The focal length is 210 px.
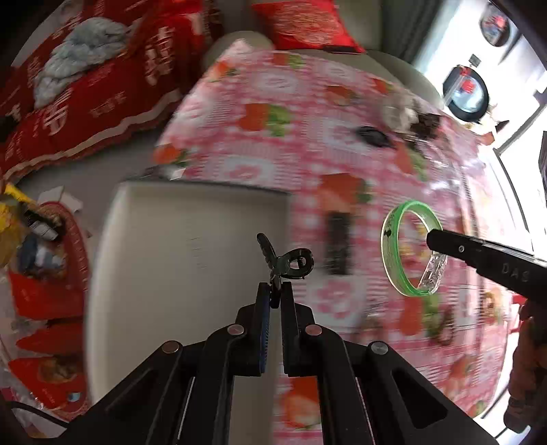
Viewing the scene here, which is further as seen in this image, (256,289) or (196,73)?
(196,73)

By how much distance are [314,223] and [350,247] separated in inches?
2.11

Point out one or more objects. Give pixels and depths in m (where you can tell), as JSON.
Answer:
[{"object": "long black barrette", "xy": [337, 246], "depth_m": 0.246}, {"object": "bangle", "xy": [393, 253]}, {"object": "small black hair clip", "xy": [285, 260], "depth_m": 0.136}, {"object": "white tray", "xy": [178, 246], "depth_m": 0.212}]

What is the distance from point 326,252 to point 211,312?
0.144 m

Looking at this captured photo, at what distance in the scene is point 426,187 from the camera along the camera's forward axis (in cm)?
30.6

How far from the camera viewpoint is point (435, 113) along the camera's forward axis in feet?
1.390

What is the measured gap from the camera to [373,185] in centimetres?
28.4

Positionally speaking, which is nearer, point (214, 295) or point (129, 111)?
point (214, 295)

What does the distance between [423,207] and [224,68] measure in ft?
1.411

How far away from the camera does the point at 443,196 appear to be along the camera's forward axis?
1.010 ft

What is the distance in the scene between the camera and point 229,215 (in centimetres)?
22.9

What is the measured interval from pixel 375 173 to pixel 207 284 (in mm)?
283

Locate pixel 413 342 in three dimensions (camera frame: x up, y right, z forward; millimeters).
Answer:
(-150, 192, 219)

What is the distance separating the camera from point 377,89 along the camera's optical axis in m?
0.390

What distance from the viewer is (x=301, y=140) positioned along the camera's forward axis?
11.43 inches

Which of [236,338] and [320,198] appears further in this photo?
[320,198]

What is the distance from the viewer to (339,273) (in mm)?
236

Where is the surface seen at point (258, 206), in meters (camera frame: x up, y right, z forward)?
(0.030, -0.019, 0.232)
